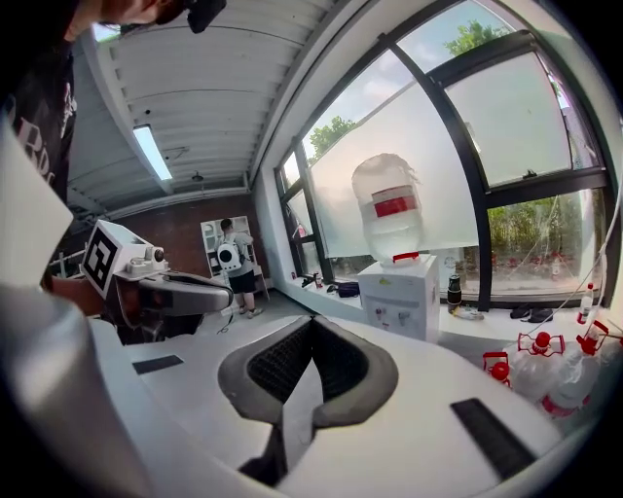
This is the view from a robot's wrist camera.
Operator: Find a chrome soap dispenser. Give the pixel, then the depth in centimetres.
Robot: not in the image
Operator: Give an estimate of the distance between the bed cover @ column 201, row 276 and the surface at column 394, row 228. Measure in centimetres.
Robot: bed cover not visible
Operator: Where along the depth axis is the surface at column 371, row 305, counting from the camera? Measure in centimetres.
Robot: 63.8
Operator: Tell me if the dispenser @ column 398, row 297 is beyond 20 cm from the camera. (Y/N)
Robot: Y
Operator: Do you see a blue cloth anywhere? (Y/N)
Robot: N
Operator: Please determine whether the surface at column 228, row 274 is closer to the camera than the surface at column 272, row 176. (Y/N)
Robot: Y
